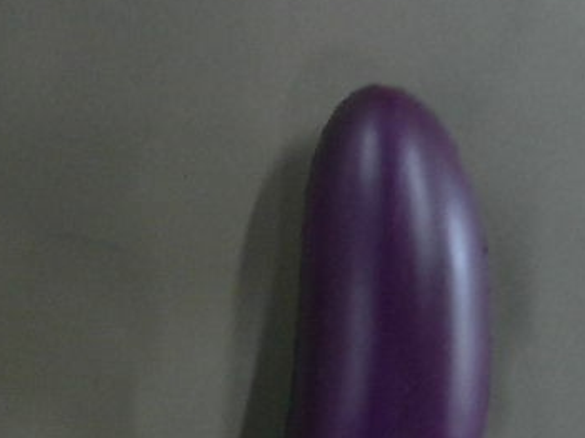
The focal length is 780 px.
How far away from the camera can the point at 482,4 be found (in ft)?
0.640

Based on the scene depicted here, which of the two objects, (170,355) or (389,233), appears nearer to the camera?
(389,233)

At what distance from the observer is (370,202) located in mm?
166

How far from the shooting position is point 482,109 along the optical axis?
0.196 metres

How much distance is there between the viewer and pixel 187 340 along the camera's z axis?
0.639 ft

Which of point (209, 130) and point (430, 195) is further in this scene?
point (209, 130)

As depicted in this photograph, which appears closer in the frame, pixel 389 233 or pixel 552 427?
pixel 389 233

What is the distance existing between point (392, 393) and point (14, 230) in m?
0.098

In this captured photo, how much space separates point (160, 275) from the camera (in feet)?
0.637

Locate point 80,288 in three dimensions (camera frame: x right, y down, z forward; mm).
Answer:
(-51, 17, 193)

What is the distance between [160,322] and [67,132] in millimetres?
51

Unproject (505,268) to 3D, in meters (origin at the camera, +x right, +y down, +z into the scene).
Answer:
(0.055, 0.013, 0.197)

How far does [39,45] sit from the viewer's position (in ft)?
0.625

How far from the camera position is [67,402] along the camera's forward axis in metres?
0.194

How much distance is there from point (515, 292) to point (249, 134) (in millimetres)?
79

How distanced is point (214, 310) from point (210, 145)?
0.134 ft

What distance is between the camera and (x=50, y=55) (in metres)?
0.191

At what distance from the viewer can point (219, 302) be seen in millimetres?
195

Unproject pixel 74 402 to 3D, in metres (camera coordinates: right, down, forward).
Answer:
(-0.053, 0.044, 0.194)

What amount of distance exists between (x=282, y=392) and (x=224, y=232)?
4.2 centimetres

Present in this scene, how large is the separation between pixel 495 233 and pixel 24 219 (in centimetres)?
11.7
